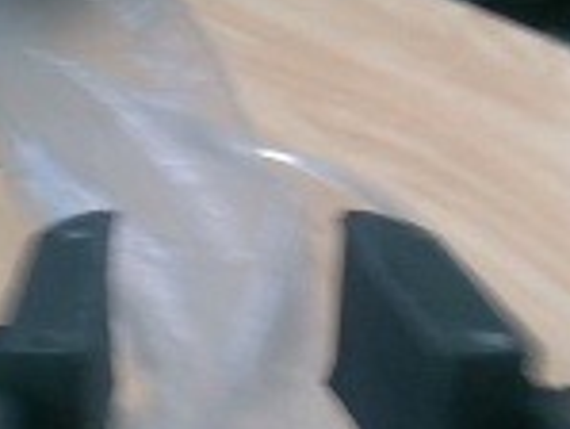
Tell me the distance from the viewpoint to the point at [13, 411]. (Unit: centimetres) Answer in JSON.
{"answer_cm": 6.8}
Please tell me the depth of the point at [357, 124] as seen from the camera. (Unit: centimetres) Answer in JSON.
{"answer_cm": 45.8}
How far away from the viewer does the point at [499, 74] sit? (Unit: centimetres) Answer in JSON.
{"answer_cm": 47.8}
Distance between the point at [545, 212] and the point at [78, 392] please
(Unit: centimetres) Answer in JSON.
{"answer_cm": 34.9}
hey which is further back, the point at [545, 212] or the point at [78, 392]
Answer in JSON.
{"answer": "point at [545, 212]"}
Has the point at [330, 93] got more than 40cm of space between it and the camera? Answer in JSON.
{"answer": true}
